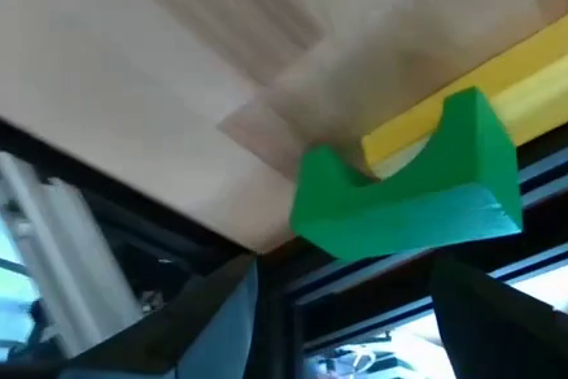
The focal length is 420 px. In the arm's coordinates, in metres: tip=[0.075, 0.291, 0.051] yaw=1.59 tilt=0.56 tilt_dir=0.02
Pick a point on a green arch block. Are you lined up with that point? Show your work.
Green arch block: pixel (413, 195)
Where the gripper would land: (348, 219)
Error right in the picture ~ 0.015 m
Error up in the picture ~ 0.015 m
Picture right, in the arm's axes = (cos(yaw), sin(yaw)) = (cos(1.59), sin(1.59)) = (-0.019, 1.000)
Picture up, in the arm's axes = (-sin(yaw), cos(yaw)) = (-1.000, -0.019)
Move = error right * picture right + error up * picture up = 0.015 * (-0.019, 1.000) + 0.015 * (-1.000, -0.019) = (-0.015, 0.015) m
New position = tip + move = (0.075, 0.291) + (-0.015, 0.015) = (0.060, 0.306) m
Length of the move = sqrt((-0.015)**2 + 0.015**2) = 0.021 m
Lined up (within 0.02 m)? 0.021 >= 0.02, so no
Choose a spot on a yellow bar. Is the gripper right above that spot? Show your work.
Yellow bar: pixel (516, 78)
Where the gripper would land: (348, 219)
Error right in the picture ~ 0.047 m
Error up in the picture ~ 0.027 m
Picture right, in the arm's axes = (cos(yaw), sin(yaw)) = (cos(1.59), sin(1.59)) = (-0.019, 1.000)
Picture up, in the arm's axes = (-sin(yaw), cos(yaw)) = (-1.000, -0.019)
Move = error right * picture right + error up * picture up = 0.047 * (-0.019, 1.000) + 0.027 * (-1.000, -0.019) = (-0.028, 0.046) m
New position = tip + move = (0.075, 0.291) + (-0.028, 0.046) = (0.047, 0.337) m
Length of the move = sqrt((-0.028)**2 + 0.046**2) = 0.054 m
Lined up (within 0.02 m)? 0.054 >= 0.02, so no
